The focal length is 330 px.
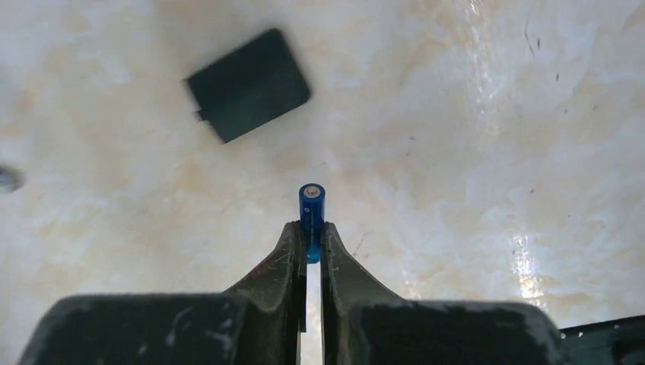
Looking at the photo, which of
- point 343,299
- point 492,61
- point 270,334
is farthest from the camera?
point 492,61

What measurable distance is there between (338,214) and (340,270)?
10.4 centimetres

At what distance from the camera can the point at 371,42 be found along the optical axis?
155mm

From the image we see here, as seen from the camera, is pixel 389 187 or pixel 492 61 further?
pixel 389 187

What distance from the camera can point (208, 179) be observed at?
0.636ft

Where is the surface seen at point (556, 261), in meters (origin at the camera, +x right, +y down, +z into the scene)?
(0.138, 0.045, 0.192)

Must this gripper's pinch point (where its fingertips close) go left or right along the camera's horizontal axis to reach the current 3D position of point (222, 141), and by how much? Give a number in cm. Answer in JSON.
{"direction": "left", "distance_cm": 5.0}

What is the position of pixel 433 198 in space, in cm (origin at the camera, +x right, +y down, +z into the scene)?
(6.2, 0.7, 18.3)

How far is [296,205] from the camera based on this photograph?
0.639 feet

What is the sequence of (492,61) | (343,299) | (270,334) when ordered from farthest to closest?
(492,61), (343,299), (270,334)

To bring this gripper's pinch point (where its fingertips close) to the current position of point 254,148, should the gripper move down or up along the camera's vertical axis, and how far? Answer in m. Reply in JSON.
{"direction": "up", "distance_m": 0.040}

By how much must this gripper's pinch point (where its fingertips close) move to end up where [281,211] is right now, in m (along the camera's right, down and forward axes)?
(-0.020, -0.005, 0.048)

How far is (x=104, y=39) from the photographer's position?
0.167m

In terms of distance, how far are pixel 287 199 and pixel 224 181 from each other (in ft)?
0.128

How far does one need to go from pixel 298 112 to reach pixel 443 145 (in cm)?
7.8

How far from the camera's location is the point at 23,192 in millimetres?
212

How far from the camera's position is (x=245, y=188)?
0.194 metres

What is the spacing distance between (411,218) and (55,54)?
21.4 centimetres

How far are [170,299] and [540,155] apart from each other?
0.187 m

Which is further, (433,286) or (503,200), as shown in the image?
(433,286)

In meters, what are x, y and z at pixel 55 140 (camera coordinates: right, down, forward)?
(-0.159, -0.027, 0.194)

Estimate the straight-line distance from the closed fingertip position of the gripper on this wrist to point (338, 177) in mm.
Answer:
45

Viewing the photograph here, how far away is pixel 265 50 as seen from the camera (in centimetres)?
15.7

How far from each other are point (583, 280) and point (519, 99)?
0.399 feet

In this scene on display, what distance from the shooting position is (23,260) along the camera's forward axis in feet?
0.780

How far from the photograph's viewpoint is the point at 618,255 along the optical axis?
0.186 metres

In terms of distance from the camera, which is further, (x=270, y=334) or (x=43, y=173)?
(x=43, y=173)
